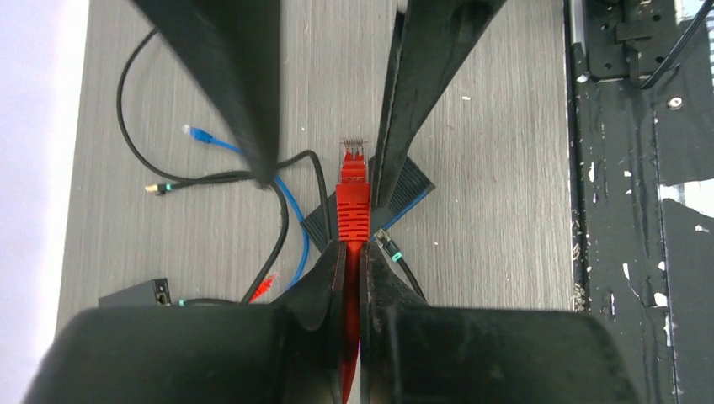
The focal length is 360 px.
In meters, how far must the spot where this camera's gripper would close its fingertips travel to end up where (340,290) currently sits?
0.056

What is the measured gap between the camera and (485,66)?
1.275ft

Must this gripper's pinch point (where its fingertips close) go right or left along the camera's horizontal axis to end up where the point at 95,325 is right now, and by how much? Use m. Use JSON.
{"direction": "left", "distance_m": 0.021}

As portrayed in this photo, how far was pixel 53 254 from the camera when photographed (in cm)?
56.3

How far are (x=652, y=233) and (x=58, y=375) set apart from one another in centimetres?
41.3

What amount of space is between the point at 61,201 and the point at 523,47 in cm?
69.3

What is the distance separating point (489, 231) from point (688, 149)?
18.4cm

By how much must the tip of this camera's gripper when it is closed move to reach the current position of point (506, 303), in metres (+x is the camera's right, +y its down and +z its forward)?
(0.151, 0.081, 0.208)

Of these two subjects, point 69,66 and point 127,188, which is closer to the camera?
point 127,188

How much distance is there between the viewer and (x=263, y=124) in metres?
0.112

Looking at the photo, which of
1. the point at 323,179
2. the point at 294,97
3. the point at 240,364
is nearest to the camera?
the point at 240,364

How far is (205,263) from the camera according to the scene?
0.476 m

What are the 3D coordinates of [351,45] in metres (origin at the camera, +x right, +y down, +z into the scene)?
(-0.007, -0.193, 0.443)

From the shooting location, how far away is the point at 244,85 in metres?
0.096

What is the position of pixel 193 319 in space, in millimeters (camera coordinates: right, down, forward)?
(-15, 11, 34)

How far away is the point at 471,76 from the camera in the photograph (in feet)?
1.287

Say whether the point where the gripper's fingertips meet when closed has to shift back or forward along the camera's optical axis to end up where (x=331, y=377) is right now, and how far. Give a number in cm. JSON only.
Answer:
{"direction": "back", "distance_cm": 6.5}

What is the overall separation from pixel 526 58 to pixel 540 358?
414 mm

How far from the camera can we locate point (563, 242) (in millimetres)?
347

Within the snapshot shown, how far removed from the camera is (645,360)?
316mm

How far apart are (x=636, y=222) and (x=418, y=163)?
0.687 ft

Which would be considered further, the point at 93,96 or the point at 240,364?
the point at 93,96

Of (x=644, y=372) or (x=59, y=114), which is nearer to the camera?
(x=644, y=372)

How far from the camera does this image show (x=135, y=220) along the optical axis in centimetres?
52.3

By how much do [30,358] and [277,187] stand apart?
472 millimetres

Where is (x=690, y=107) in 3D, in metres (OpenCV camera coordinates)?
(0.298, -0.086, 0.322)

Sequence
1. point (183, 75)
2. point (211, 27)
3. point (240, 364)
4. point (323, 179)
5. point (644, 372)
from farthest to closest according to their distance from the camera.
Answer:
point (183, 75) → point (323, 179) → point (644, 372) → point (211, 27) → point (240, 364)
